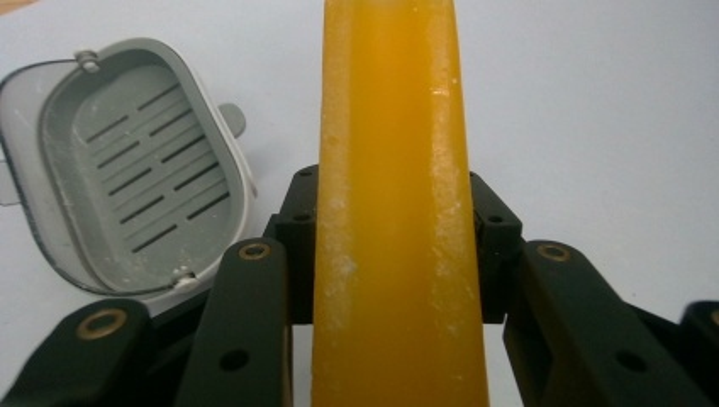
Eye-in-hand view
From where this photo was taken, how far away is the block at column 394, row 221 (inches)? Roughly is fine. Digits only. 3
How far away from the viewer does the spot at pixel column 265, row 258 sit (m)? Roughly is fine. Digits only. 0.07
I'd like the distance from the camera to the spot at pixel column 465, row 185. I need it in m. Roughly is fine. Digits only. 0.08
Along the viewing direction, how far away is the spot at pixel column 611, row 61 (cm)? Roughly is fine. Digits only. 27
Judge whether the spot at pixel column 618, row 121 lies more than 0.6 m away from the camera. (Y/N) N
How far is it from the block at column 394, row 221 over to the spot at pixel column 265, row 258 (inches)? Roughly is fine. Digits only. 1
